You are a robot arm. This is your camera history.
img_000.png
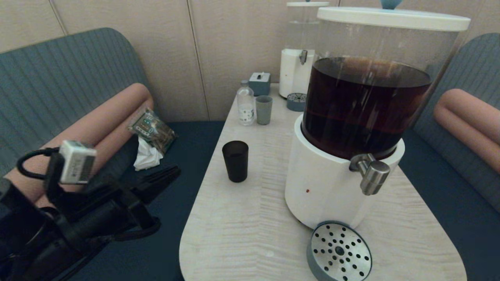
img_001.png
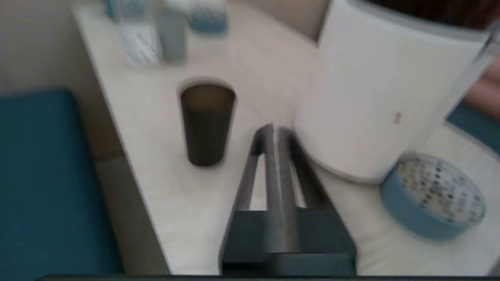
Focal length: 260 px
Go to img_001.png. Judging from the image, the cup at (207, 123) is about 13 centimeters long.
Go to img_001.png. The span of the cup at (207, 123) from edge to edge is 7 centimeters.
